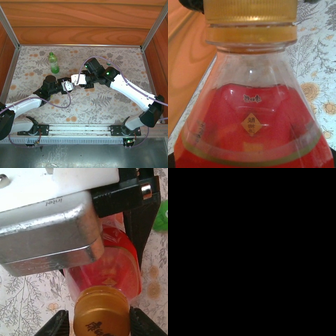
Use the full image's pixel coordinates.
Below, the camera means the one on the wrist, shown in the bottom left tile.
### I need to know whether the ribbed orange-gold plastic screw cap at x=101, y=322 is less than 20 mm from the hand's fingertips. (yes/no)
yes

